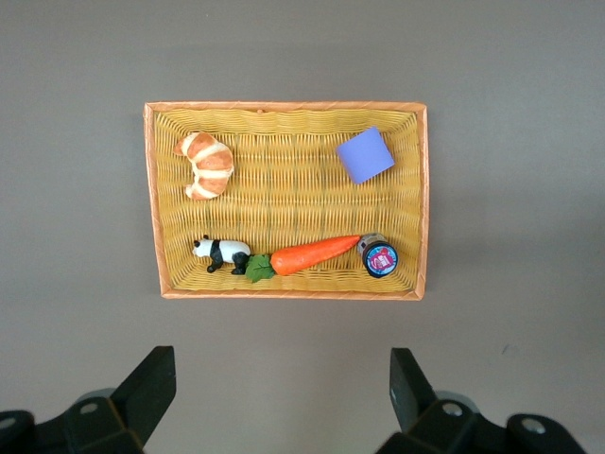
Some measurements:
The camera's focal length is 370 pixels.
Pick the farther one: the spot at pixel (173, 387) or the spot at pixel (258, 82).
Answer: the spot at pixel (258, 82)
What's the straight distance from the spot at pixel (234, 26) over to the spot at pixel (258, 82) in centimeters?
Answer: about 8.8 centimetres
Guess how far the spot at pixel (459, 328) is from the lens. Report lengths in centimeters.
Answer: about 61.4 centimetres
Could you work out the distance between the spot at pixel (459, 328) and the spot at pixel (234, 328) in centimeters?
Answer: about 37.9 centimetres
